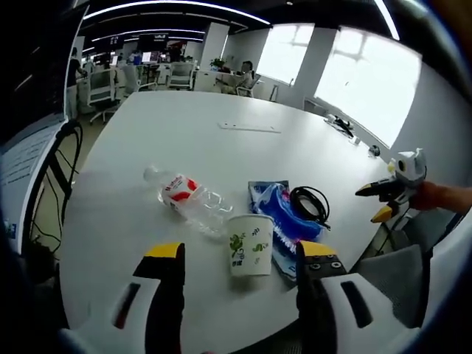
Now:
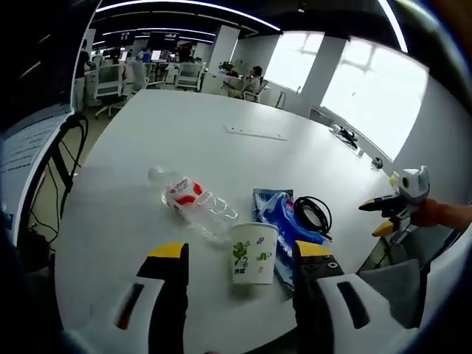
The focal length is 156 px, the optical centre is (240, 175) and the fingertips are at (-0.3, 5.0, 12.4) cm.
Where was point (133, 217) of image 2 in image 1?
[130, 217]
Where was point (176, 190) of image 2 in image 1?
[170, 187]
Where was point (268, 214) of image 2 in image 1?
[263, 205]
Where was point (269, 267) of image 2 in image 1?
[266, 258]
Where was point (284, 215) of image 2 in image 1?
[280, 206]
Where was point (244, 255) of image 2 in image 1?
[240, 247]
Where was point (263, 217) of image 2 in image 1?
[259, 209]
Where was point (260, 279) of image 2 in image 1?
[258, 270]
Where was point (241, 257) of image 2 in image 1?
[238, 249]
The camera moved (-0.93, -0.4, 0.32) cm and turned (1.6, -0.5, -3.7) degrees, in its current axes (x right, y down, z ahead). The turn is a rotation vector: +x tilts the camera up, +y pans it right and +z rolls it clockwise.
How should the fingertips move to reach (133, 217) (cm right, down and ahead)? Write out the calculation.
In image 1: (130, 217)
Lens distortion: too large to triangulate
Depth by eye ≈ 20.7 cm
Right of the camera ≈ -17.9 cm
Down from the camera ≈ 6.9 cm
Offset = (right, down, depth) − fingertips = (-17.9, 6.9, 20.7) − (-0.3, 5.0, 12.4) = (-17.6, 1.9, 8.3) cm
Is that point where the fingertips would close? no
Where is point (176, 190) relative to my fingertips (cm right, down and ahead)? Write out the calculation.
In image 1: (170, 187)
Lens distortion: small
Corrected for the turn = (170, 187) rotated by (-1.6, 0.5, 3.7) degrees = (171, 187)
Disparity in x = 171 − 176 = -5 px, too small to triangulate
Depth by eye ≈ 21.8 cm
Right of the camera ≈ -9.6 cm
Down from the camera ≈ 2.2 cm
Offset = (right, down, depth) − fingertips = (-9.6, 2.2, 21.8) − (-0.3, 5.0, 12.4) = (-9.3, -2.8, 9.4) cm
Is that point where the fingertips would close? no
